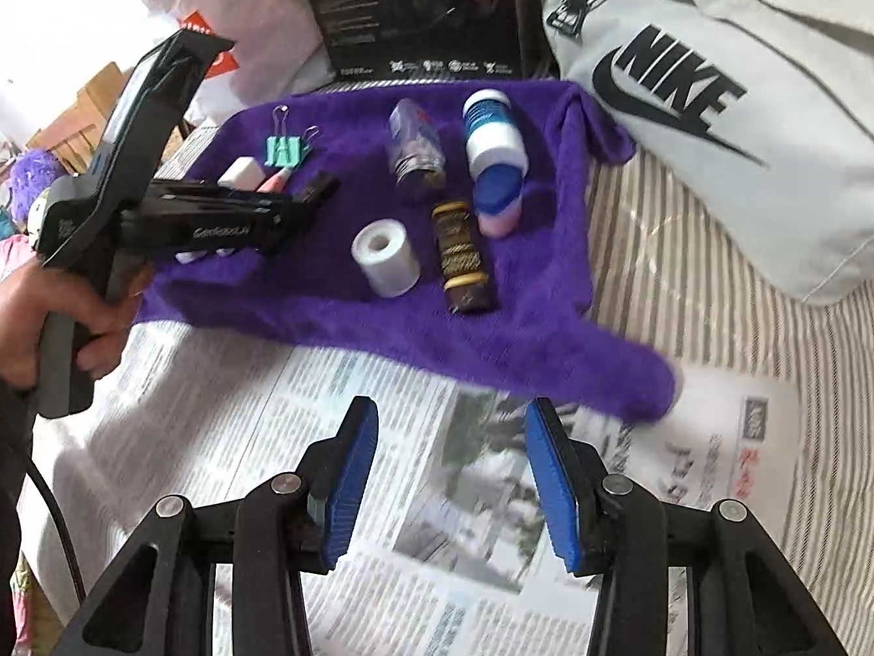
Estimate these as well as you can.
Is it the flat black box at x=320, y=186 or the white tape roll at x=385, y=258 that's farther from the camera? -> the flat black box
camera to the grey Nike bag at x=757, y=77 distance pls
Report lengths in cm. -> 13.0 centimetres
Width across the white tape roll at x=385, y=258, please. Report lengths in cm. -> 2.8 centimetres
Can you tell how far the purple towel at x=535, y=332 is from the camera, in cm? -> 15.6 centimetres
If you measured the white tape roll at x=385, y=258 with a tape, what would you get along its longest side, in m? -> 0.042 metres
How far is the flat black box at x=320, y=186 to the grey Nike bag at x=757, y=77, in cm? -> 28.0 centimetres
